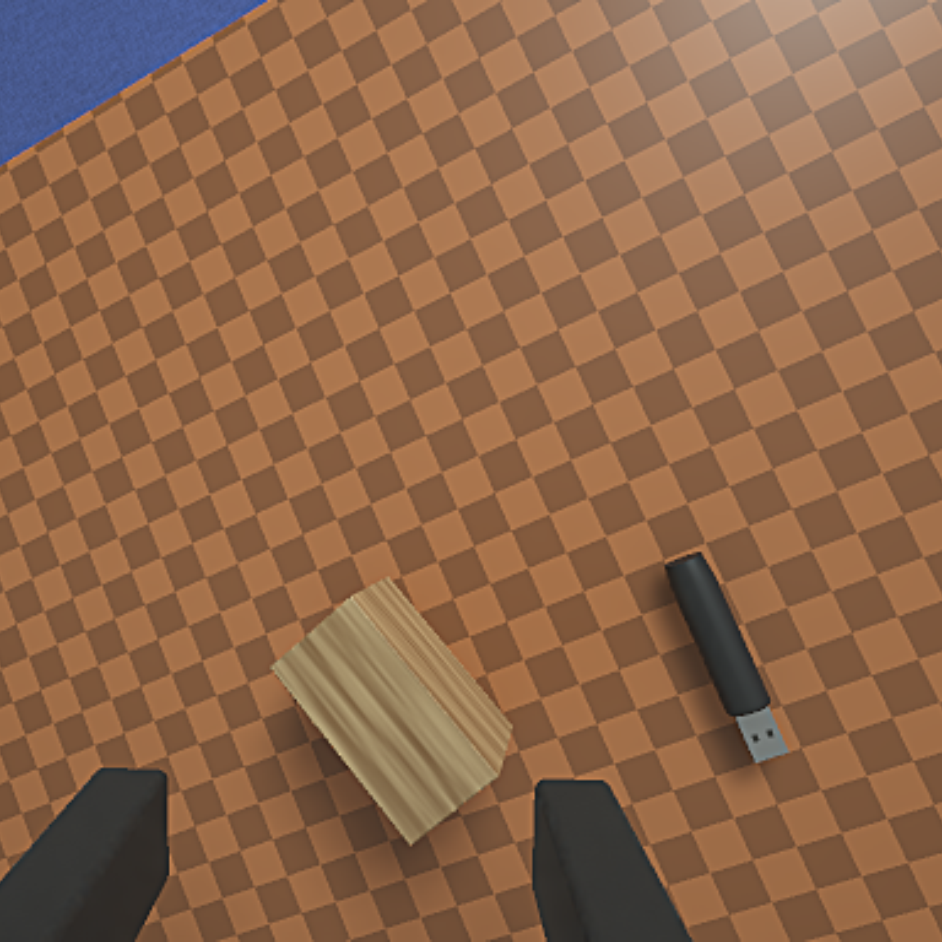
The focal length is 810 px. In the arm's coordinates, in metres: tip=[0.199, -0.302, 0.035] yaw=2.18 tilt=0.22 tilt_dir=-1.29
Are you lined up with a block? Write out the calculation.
Block: pixel (398, 707)
Going straight down, the gripper lands at: (397, 756)
Gap right in the image: about 0.000 m
Gap up in the image: about 0.011 m
Image right, in the arm's axes = (cos(yaw), sin(yaw)) = (cos(2.18), sin(2.18)) = (-0.572, 0.820)
Image up, in the arm's axes = (-sin(yaw), cos(yaw)) = (-0.820, -0.572)
Move = gap right * image right + gap up * image up = 0.000 * (-0.572, 0.820) + 0.011 * (-0.820, -0.572) = (-0.009, -0.006) m
New position = tip + move = (0.199, -0.302) + (-0.009, -0.006) = (0.190, -0.308) m
Length of the move = sqrt((-0.009)^2 + (-0.006)^2) = 0.011 m
Lined up (within 0.02 m)? 0.011 < 0.02, so yes
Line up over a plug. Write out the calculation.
Plug: pixel (724, 653)
Going straight down, the gripper lands at: (397, 756)
Gap right in the image: about 0.073 m
Gap up in the image: about 0.023 m
Image right, in the arm's axes = (cos(yaw), sin(yaw)) = (cos(2.18), sin(2.18)) = (-0.572, 0.820)
Image up, in the arm's axes = (-sin(yaw), cos(yaw)) = (-0.820, -0.572)
Move = gap right * image right + gap up * image up = 0.073 * (-0.572, 0.820) + 0.023 * (-0.820, -0.572) = (-0.061, 0.047) m
New position = tip + move = (0.199, -0.302) + (-0.061, 0.047) = (0.138, -0.255) m
Length of the move = sqrt((-0.061)^2 + 0.047^2) = 0.077 m
Already lined up (within 0.02 m)? 0.077 >= 0.02, so no
